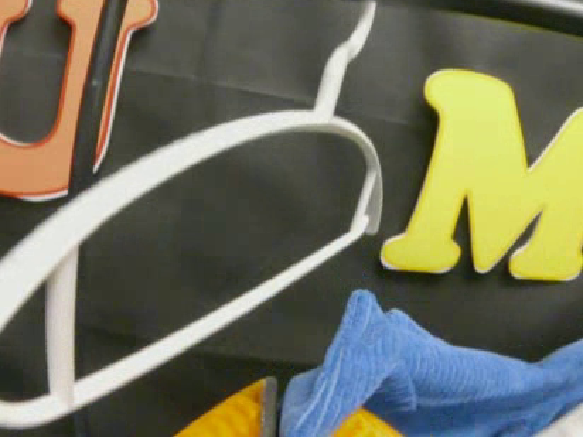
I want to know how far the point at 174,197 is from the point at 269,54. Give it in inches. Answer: 8.1in
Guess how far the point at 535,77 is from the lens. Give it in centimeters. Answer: 49.1cm
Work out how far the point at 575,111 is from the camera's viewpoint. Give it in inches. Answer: 19.9in
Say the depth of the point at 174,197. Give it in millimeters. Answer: 484mm
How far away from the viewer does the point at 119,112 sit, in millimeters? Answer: 460mm
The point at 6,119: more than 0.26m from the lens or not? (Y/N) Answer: Y
